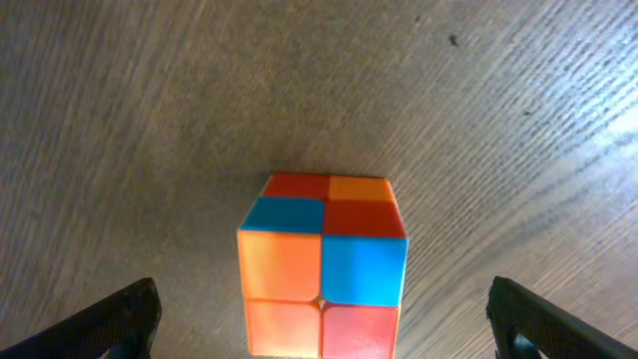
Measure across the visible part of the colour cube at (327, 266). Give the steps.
Physical size ≈ 4.9 cm
Edge pixels: (240, 263), (404, 269)
Size in the image = sqrt((404 - 240)^2 + (269 - 263)^2) = 164 px
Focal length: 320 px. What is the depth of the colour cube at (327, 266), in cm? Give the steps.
Distance from the camera = focal length * physical size / size in the image = 320 * 4.9 / 164 = 9.6 cm
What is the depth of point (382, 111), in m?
0.13
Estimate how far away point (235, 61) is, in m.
0.13
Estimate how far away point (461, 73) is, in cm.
12.1
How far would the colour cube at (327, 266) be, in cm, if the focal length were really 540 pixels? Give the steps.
Distance from the camera = focal length * physical size / size in the image = 540 * 4.9 / 164 = 16.1 cm
